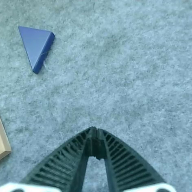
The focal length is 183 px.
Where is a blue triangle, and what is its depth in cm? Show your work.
Position in the image: (35, 45)
Endpoints: (25, 50), (53, 41)
Size in the image = √((53 − 25)² + (50 − 41)²) = 29 px
Real size ≈ 3.0 cm
Depth = focal length × real size / size in the image = 183 × 3.0 / 29 = 18.9 cm
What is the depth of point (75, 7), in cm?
20.7
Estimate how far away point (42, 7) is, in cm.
22.0
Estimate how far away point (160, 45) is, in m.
0.168
